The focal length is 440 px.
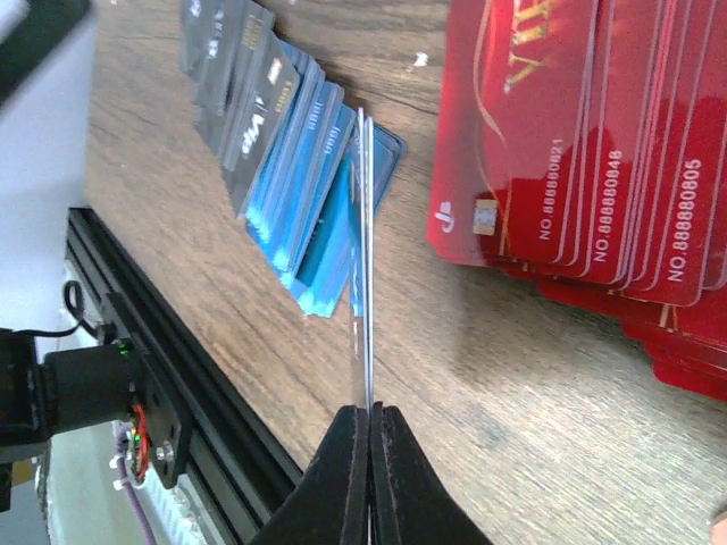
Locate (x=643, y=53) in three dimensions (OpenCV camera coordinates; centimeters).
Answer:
(6.5, -5.1, 10.2)

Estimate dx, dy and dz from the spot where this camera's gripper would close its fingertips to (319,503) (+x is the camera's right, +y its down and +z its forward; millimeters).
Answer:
(-7, -4, -38)

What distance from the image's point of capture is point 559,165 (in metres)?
0.117

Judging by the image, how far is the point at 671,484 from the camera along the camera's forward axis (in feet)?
0.366

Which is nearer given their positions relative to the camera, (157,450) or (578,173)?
(578,173)

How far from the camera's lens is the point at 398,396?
6.95 inches

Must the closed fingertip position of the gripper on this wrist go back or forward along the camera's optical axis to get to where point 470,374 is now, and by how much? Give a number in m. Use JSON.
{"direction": "forward", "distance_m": 0.057}

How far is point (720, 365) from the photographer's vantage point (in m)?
0.100

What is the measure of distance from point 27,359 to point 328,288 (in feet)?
0.853

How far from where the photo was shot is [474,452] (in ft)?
0.500

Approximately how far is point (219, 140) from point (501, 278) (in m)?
0.194

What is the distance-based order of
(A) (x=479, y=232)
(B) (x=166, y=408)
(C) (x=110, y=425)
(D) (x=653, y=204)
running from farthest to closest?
(C) (x=110, y=425) → (B) (x=166, y=408) → (A) (x=479, y=232) → (D) (x=653, y=204)

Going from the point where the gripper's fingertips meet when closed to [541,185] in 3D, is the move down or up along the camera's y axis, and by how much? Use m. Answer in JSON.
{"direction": "up", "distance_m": 0.058}

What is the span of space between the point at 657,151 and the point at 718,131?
0.011 metres

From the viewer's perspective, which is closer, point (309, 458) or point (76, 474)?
point (309, 458)

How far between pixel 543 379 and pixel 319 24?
17.9 centimetres

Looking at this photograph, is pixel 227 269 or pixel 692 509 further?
pixel 227 269

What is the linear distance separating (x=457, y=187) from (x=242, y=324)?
0.164 meters

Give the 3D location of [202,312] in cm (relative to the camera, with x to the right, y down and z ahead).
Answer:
(-10.7, 2.7, 29.8)

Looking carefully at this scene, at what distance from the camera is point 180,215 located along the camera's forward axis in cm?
31.8

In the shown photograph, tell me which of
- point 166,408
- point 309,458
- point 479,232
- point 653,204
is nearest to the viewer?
point 653,204

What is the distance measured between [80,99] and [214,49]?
0.362 meters

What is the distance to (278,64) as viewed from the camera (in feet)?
0.693

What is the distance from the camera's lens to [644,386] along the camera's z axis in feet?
0.378

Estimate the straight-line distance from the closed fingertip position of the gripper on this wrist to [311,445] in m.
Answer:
0.135

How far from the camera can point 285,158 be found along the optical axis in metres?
0.207

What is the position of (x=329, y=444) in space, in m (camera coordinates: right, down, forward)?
(-0.005, 0.029, 0.074)
